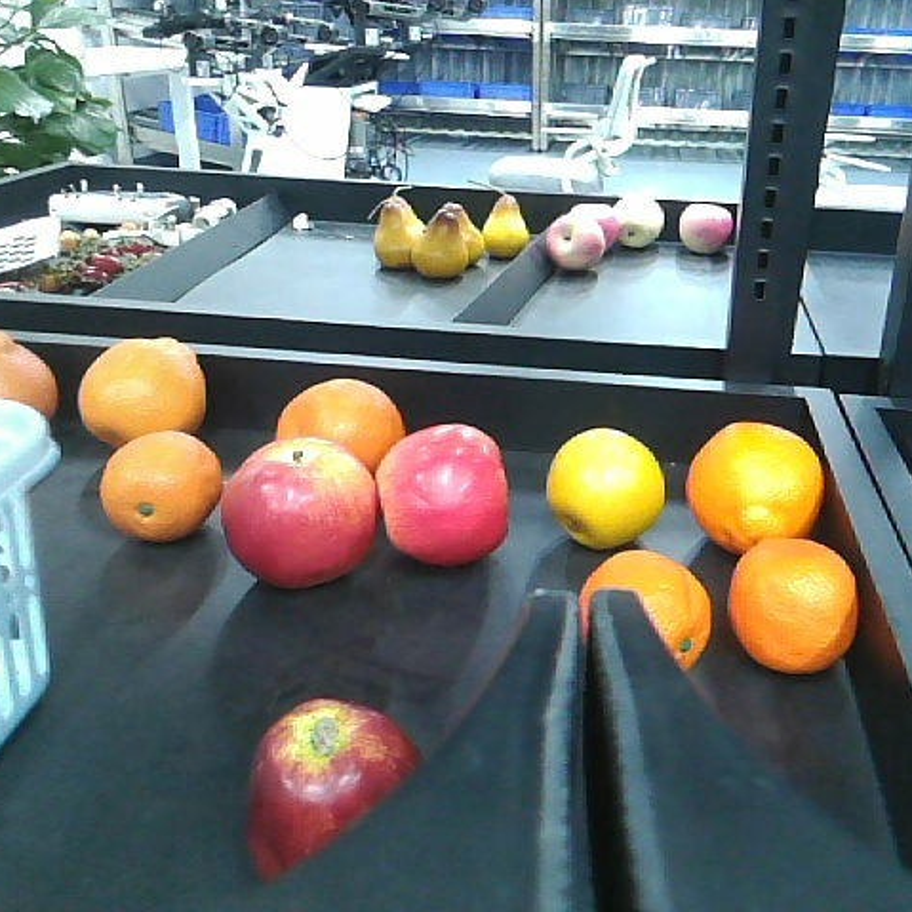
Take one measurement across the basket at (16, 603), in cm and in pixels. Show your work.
Physical size ~ 15.7 cm
Opposite edges: (16, 402), (16, 726)
Size in pixels = 726 - 402 = 324 px
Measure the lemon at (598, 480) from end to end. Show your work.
Physical size ~ 8.1 cm
Opposite edges: (563, 445), (647, 528)
Size in pixels = sqrt((647 - 563)**2 + (528 - 445)**2) = 118 px
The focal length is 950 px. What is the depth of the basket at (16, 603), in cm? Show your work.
Distance = focal length * physical size / size in pixels = 950 * 15.7 / 324 = 46.0 cm
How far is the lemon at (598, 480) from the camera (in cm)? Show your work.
Distance = focal length * physical size / size in pixels = 950 * 8.1 / 118 = 65.2 cm
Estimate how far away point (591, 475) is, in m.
0.636
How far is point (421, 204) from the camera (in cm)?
154.4
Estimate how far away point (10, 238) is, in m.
1.212
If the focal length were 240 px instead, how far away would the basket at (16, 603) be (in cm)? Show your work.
Distance = focal length * physical size / size in pixels = 240 * 15.7 / 324 = 11.6 cm
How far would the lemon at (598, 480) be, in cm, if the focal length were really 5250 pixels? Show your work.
Distance = focal length * physical size / size in pixels = 5250 * 8.1 / 118 = 360.4 cm
